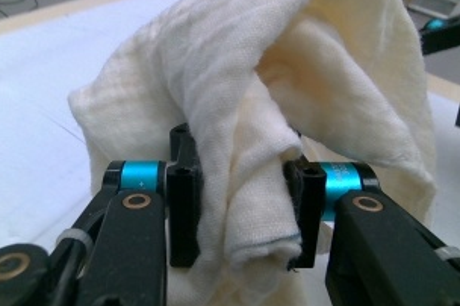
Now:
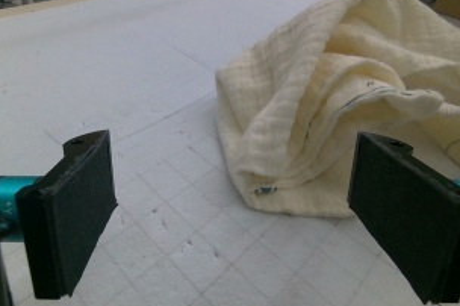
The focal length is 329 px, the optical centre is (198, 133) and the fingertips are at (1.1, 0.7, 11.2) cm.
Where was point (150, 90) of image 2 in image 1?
[13, 197]
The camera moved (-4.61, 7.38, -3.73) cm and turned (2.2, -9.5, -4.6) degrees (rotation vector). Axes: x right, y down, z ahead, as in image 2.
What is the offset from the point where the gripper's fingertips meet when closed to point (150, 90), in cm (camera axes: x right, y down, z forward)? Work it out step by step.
In image 1: (13, 197)
Lens distortion: small
With the camera's turn undone = (13, 197) rotated by (-2.2, 9.5, 4.6) degrees = (74, 193)
Disparity in y = 193 − 90 = 103 px
Pixels from centre = 193 − 133 = 60 px
Depth = (focal length × move down − pixels from centre × move ahead) / disparity = (329 × 7.38 − 60 × (-3.73)) / 103 = (2428.02 − (-223.8)) / 103 = 2651.82 / 103 = 25.7 cm
Right of the camera = (x − centre x) × depth / focal length = (150 − 198) × 25.7 / 329 = -3.7 cm
Down from the camera = (y − centre y) × depth / focal length = (90 − 133) × 25.7 / 329 = -3.4 cm
Offset = (right, down, depth) − fingertips = (-3.7, -3.4, 25.7) − (1.1, 0.7, 11.2) = (-4.8, -4.1, 14.5) cm
Would the fingertips close on that exact spot? no
